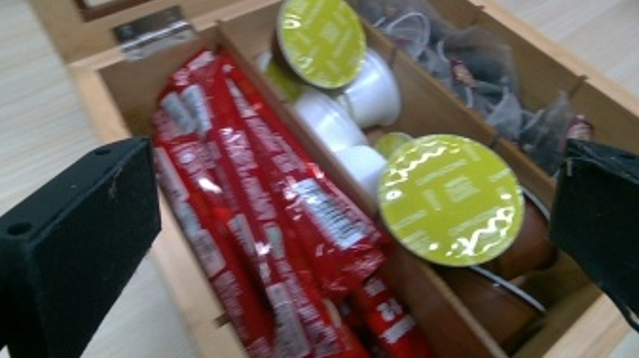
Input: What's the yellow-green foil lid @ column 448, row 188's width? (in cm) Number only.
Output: 5.3
